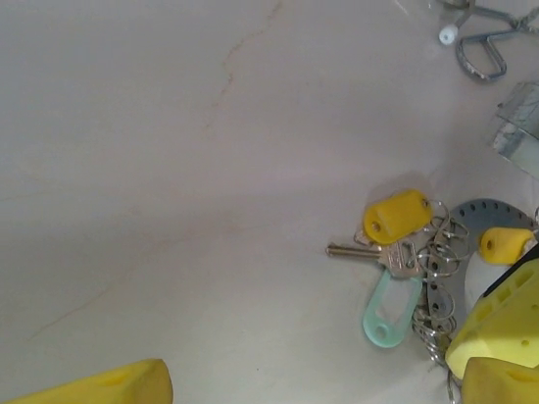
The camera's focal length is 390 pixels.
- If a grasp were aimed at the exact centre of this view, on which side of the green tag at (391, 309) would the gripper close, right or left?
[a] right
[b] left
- b
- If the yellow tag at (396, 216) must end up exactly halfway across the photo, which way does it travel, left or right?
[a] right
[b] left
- b
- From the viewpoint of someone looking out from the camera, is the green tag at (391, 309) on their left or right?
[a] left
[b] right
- b
